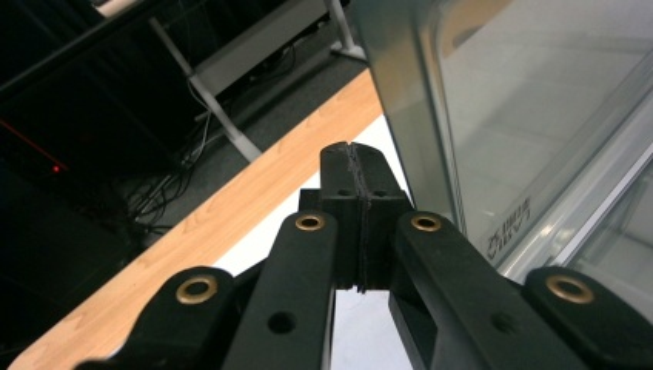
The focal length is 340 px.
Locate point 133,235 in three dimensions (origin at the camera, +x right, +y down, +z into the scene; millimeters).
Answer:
(-774, 200, 1332)

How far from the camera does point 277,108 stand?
5.600ft

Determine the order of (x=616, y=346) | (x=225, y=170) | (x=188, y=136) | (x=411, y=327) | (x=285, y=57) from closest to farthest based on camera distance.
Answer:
(x=616, y=346) → (x=411, y=327) → (x=225, y=170) → (x=188, y=136) → (x=285, y=57)

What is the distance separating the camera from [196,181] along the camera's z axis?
5.144ft

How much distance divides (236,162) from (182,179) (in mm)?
300

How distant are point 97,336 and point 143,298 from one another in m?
0.045

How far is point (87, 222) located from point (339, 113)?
1127mm

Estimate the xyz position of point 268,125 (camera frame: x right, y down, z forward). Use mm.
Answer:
(-281, -290, 1630)

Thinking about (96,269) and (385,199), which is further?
(96,269)

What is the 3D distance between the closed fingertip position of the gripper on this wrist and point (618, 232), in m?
0.154

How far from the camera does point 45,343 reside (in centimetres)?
29.2

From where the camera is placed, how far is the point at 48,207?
1.021 m

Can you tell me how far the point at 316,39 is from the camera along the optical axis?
2.081 metres

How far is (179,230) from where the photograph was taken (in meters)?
0.326

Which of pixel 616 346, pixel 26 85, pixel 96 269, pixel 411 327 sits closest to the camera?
pixel 616 346

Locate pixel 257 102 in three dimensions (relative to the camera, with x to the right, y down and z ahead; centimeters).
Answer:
(-37.4, -45.1, 182.5)

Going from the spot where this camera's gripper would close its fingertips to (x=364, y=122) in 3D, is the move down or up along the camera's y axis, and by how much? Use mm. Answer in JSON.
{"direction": "up", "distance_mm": 57}

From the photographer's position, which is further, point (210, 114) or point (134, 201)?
point (210, 114)

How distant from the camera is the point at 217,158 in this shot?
64.17 inches

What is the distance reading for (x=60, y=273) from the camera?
41.35 inches

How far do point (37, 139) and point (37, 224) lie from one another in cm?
59.6

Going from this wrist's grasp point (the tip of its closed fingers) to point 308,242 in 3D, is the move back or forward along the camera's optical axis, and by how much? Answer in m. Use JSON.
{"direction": "back", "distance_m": 0.037}

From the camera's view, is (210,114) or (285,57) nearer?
(210,114)

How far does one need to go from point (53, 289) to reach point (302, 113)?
1142 millimetres

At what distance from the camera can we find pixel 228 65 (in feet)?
4.894

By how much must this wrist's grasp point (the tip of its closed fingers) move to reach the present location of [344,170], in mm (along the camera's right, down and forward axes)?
(1, 0, -7)

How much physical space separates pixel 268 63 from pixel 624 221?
202.6 centimetres
